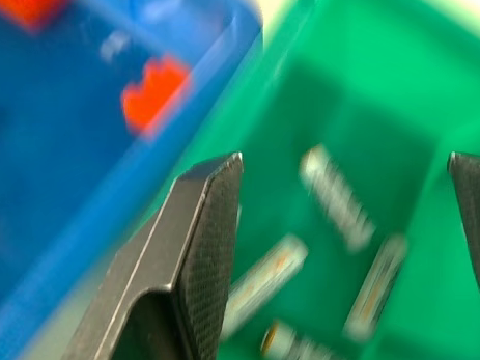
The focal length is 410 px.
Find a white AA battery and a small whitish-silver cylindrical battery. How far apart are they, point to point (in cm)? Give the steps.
White AA battery: at (373, 296), depth: about 20.0 cm
Small whitish-silver cylindrical battery: at (287, 350), depth: about 18.2 cm
Difference in the image plane: about 4.6 cm
Depth difference = 20.0 - 18.2 = 1.8 cm
Distance = sqrt(difference in the image plane^2 + depth difference^2) = sqrt(4.6^2 + 1.8^2) = 4.9 cm
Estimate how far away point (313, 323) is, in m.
0.191
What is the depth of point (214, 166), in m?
0.084
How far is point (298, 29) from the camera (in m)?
0.147
